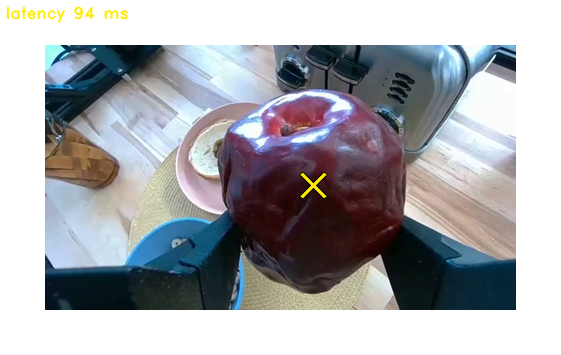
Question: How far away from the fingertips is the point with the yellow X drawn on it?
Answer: 49 millimetres

